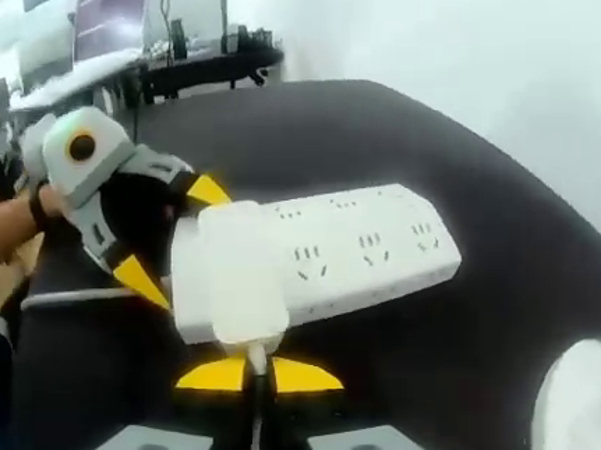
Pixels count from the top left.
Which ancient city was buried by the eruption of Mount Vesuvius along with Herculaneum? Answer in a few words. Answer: Pompeii
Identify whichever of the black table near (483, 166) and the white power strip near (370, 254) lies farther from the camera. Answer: black table
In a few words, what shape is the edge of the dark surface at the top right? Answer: A smooth, rounded curve
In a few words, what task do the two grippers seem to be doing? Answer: Plugging in or unplugging something
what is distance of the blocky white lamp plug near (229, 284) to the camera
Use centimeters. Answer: 11.8
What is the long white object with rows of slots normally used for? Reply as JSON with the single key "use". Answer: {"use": "supplying electricity to several plugged-in devices"}
